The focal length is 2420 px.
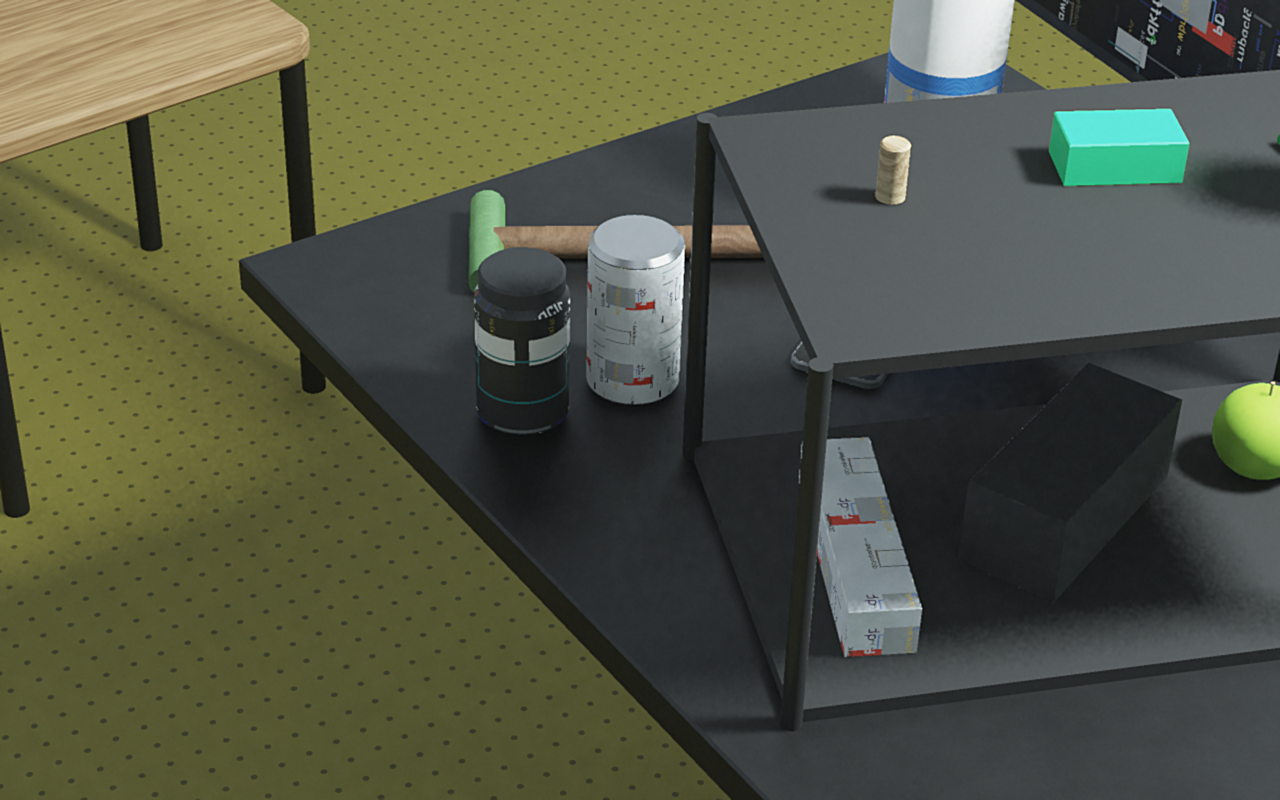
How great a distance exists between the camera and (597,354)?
1686mm

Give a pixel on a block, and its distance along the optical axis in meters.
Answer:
(1118, 147), 1.433 meters

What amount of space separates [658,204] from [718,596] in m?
0.475

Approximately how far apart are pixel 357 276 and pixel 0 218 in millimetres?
1418

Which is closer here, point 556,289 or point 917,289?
point 917,289

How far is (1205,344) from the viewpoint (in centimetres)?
178.1

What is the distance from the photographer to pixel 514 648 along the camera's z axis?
246.6cm

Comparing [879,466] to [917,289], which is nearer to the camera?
[917,289]

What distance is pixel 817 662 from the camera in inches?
58.13

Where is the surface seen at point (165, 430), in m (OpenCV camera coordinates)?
(-0.540, 0.035, 2.748)

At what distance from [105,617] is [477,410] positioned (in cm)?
94.5

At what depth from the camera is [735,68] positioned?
11.387ft

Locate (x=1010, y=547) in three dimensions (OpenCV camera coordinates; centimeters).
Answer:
(23.4, 9.3, 152.5)

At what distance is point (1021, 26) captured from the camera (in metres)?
3.597

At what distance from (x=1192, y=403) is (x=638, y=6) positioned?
6.706 ft

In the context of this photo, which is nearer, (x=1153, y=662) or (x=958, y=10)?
(x=1153, y=662)

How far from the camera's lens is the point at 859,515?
1.533 meters

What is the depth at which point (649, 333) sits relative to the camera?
65.47 inches

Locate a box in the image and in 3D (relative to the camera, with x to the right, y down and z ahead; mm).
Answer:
(864, 556), at (139, 97, 1501)
